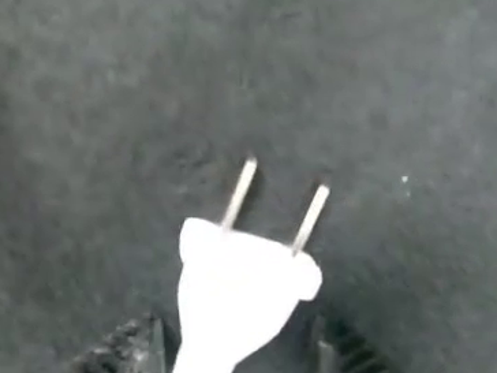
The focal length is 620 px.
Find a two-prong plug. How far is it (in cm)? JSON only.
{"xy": [240, 279], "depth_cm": 11.0}
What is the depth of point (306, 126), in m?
0.10
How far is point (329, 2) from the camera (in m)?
0.09
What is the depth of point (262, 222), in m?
0.11
